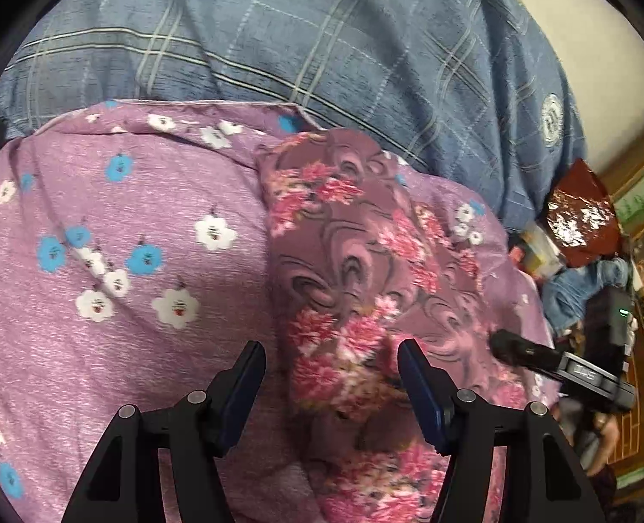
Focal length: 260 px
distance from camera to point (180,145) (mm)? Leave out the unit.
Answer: 160
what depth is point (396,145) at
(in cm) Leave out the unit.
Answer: 27.3
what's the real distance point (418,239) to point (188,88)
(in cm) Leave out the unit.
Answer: 21.8
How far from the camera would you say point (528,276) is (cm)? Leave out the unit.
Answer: 47.4
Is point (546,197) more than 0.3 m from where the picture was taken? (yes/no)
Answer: Yes.
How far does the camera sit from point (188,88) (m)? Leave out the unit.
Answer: 0.164
